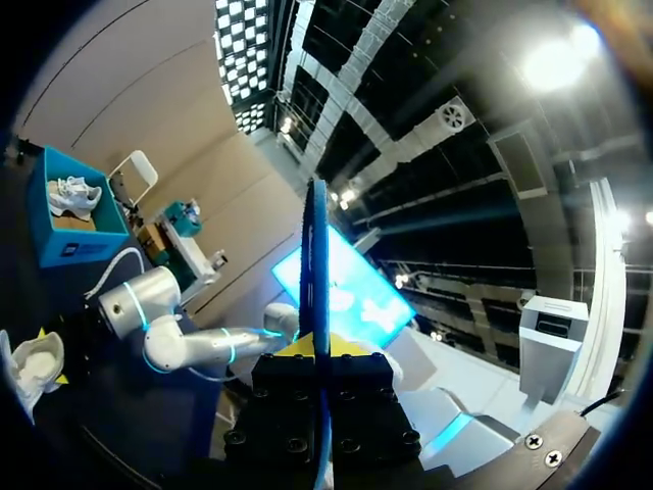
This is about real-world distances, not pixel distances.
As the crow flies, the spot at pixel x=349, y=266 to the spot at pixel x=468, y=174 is 3.48 meters.
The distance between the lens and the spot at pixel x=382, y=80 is 3.23 meters.
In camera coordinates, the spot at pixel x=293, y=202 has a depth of 2.31 meters.
